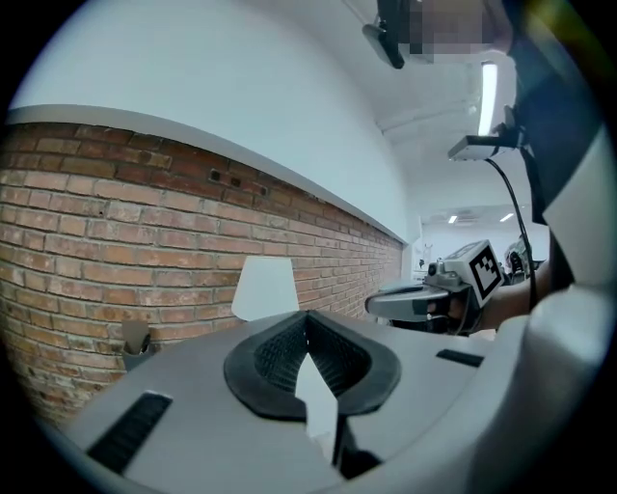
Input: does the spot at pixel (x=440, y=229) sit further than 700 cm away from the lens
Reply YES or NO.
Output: NO
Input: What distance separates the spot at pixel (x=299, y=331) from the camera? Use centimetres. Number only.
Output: 9.4
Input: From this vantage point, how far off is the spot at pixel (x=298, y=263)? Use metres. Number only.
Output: 0.702
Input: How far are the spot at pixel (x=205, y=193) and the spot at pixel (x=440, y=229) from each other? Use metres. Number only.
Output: 6.367
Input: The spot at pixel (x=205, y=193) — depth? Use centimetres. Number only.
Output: 40.8
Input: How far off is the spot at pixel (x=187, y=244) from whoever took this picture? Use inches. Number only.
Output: 14.7
